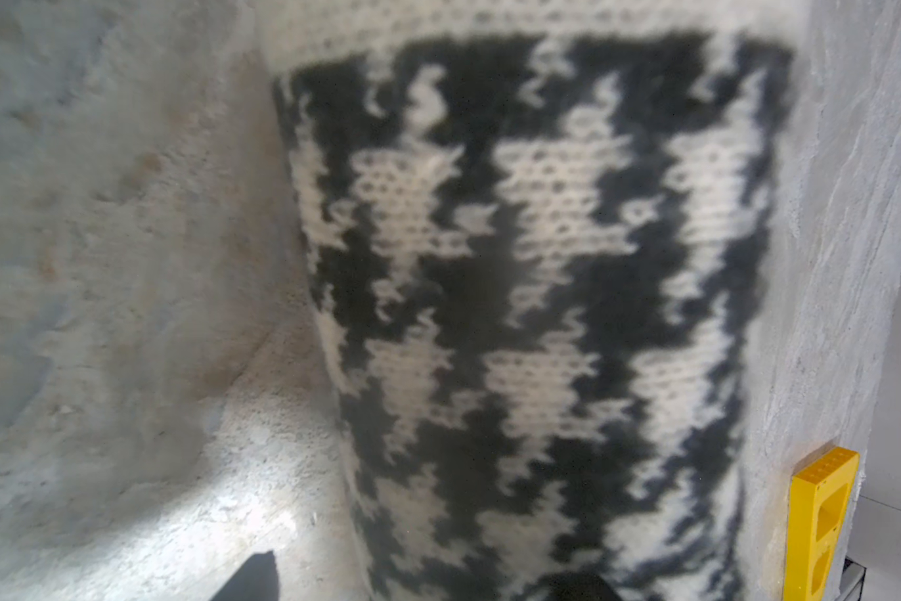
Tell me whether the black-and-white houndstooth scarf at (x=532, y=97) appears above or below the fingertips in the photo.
above

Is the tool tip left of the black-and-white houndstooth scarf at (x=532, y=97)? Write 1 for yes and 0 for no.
1

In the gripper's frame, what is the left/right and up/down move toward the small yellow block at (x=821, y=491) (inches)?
12.1 in right; 7.0 in down

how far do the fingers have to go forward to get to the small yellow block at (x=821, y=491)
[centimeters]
17.8 cm

